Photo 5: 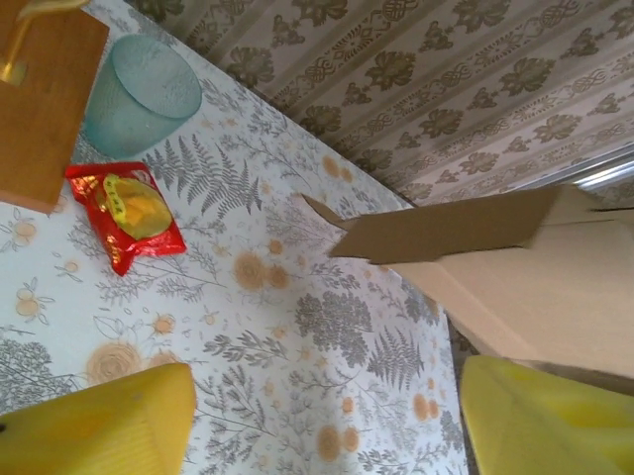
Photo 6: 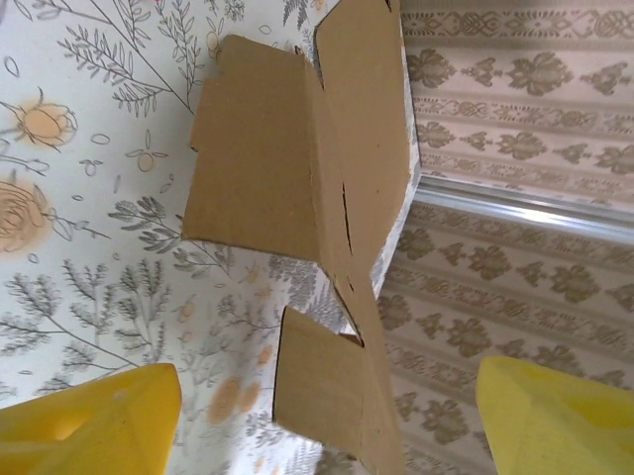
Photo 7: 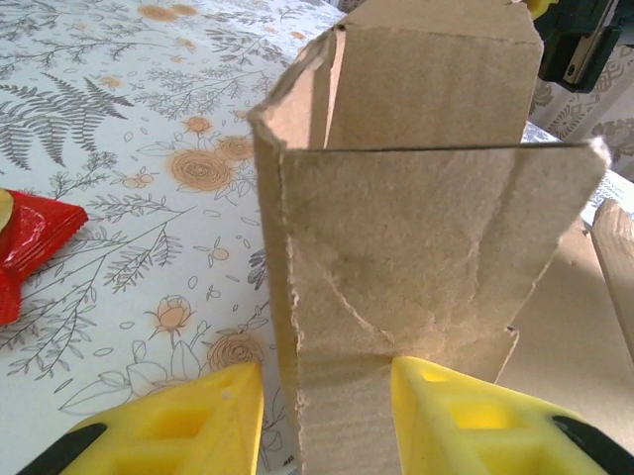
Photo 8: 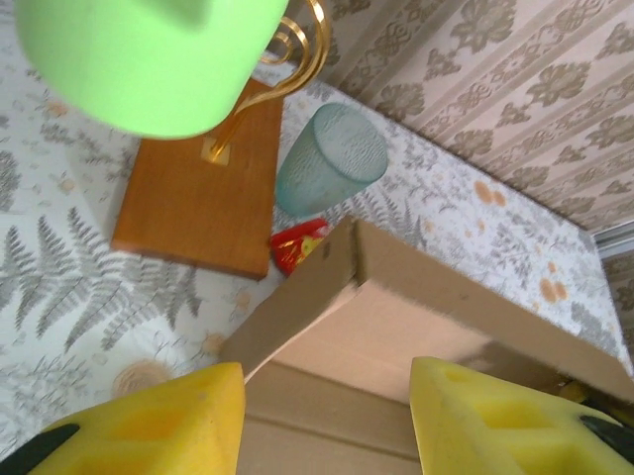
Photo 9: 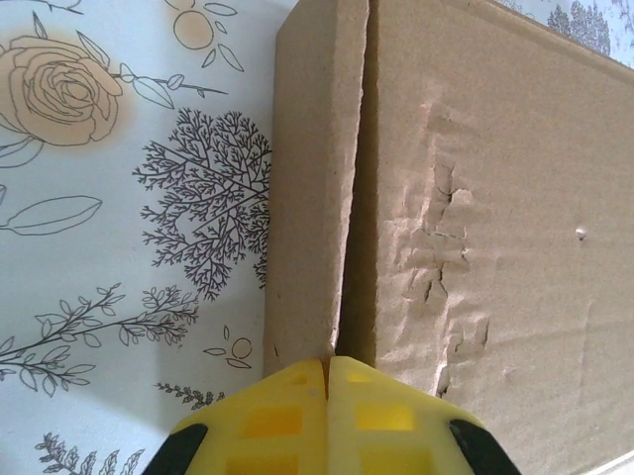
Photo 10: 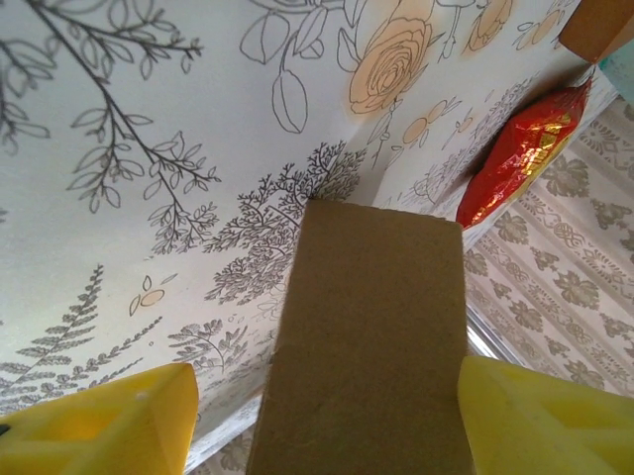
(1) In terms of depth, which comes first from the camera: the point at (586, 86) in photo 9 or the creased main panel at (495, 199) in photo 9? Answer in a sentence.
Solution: Comparing how far the point at (586, 86) in photo 9 and the creased main panel at (495, 199) in photo 9 are from the camera, the nearer is the creased main panel at (495, 199) in photo 9.
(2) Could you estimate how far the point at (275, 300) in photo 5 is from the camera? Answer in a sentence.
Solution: From where the picture was taken, the point at (275, 300) in photo 5 is about 0.46 m away.
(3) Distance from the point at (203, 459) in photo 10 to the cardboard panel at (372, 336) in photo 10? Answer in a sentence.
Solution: In the real scene, the cardboard panel at (372, 336) in photo 10 and the point at (203, 459) in photo 10 are separated by 0.62 m, point to point.
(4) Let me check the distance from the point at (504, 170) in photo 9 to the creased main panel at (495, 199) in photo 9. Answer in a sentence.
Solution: The estimated distance from the creased main panel at (495, 199) in photo 9 to the point at (504, 170) in photo 9 is 0.01 m.
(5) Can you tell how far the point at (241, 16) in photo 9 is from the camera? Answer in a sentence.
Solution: The distance between the lens and the point at (241, 16) in photo 9 is 0.13 m.
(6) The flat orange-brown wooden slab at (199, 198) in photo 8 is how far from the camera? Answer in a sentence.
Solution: The distance from the camera to the flat orange-brown wooden slab at (199, 198) in photo 8 is 0.32 m.
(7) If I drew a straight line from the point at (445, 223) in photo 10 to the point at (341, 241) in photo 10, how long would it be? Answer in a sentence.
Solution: The distance from the point at (445, 223) in photo 10 to the point at (341, 241) in photo 10 is 0.03 m.
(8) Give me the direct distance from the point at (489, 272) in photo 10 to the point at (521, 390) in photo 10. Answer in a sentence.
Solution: The estimated distance from the point at (521, 390) in photo 10 to the point at (489, 272) in photo 10 is 0.72 m.
